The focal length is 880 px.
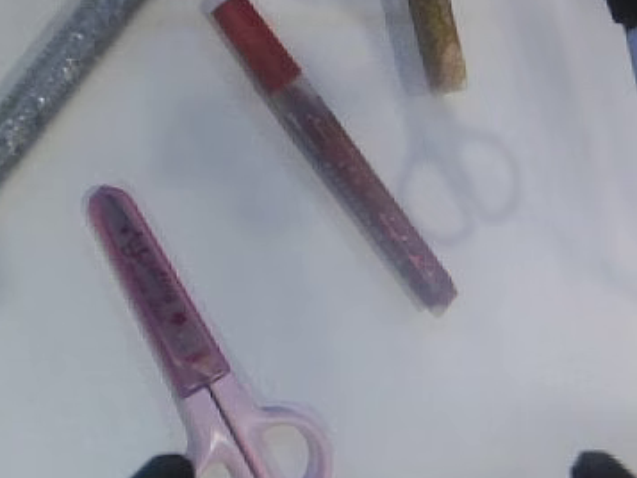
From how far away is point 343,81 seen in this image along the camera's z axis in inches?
12.36

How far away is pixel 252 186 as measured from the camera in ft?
0.973

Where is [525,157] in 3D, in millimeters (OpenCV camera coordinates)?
(81, -32, 342)

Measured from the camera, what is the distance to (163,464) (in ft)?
0.370

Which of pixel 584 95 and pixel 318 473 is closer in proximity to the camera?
pixel 318 473

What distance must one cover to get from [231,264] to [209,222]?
0.051ft

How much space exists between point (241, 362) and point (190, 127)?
3.10 inches

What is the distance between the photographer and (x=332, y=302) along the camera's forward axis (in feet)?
0.997

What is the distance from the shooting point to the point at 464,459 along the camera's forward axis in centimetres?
31.8

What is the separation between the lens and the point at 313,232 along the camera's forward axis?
0.996 feet

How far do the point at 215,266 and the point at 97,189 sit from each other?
44 millimetres

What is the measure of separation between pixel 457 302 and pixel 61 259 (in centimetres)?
14.1

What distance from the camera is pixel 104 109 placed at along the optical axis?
280 mm

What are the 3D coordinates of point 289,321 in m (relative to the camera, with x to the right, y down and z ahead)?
(-0.010, 0.028, 0.297)

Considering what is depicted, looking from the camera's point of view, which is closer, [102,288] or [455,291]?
[102,288]

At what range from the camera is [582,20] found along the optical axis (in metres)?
0.359

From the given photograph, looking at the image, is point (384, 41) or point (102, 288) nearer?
point (102, 288)

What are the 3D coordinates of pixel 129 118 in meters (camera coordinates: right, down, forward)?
(-0.059, -0.038, 0.283)

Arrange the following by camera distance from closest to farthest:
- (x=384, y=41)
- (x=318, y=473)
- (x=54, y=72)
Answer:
(x=54, y=72) < (x=318, y=473) < (x=384, y=41)

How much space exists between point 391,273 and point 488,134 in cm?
6.9

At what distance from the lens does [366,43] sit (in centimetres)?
31.9

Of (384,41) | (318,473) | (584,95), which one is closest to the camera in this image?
(318,473)

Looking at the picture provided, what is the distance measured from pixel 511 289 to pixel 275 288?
0.096 metres
